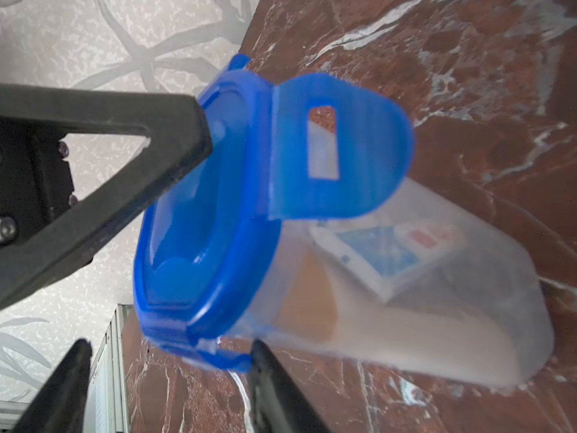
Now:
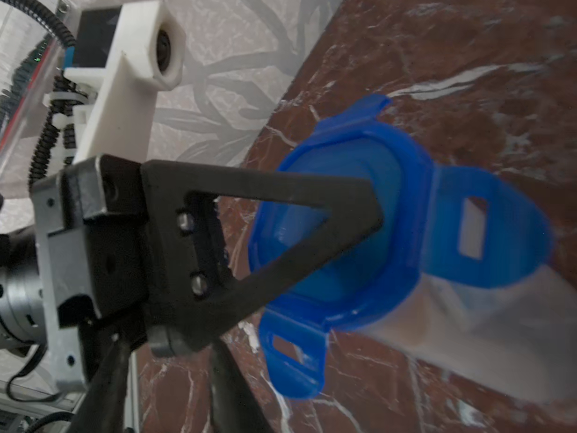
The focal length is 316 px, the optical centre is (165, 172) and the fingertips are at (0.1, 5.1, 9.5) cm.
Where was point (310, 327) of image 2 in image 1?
[176, 342]
